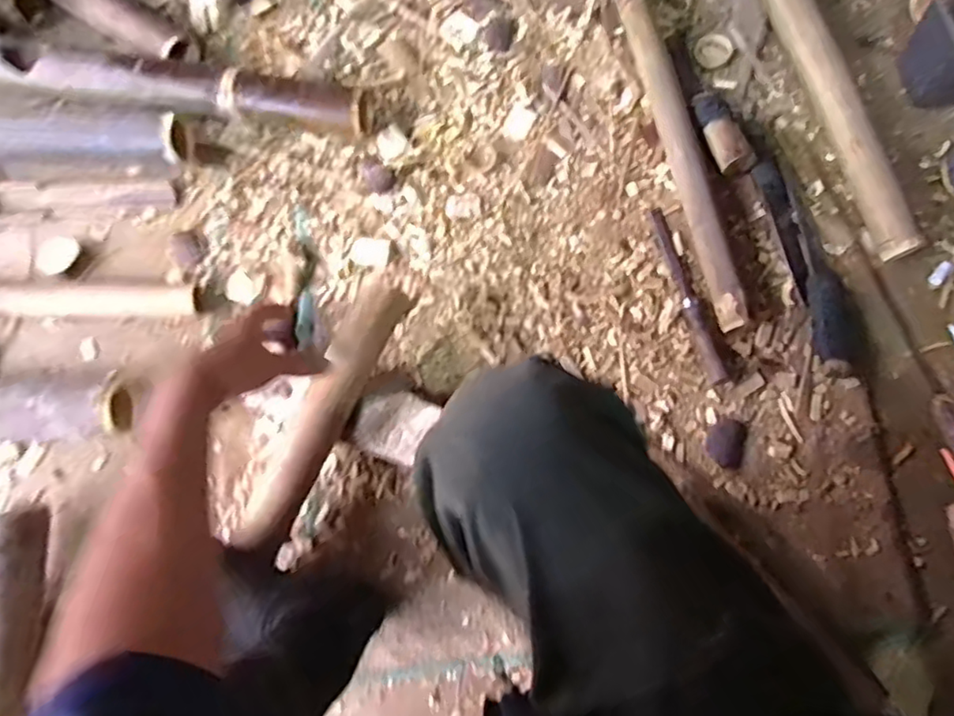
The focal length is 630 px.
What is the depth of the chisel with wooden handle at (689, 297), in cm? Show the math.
Endpoints: (653, 208), (724, 383)
Physical size ≈ 23.2 cm
Apparent size = √((724 - 653)² + (383 - 208)²) = 189 px
Distance from the camera = focal length × physical size / apparent size = 630 × 23.2 / 189 = 77.3 cm
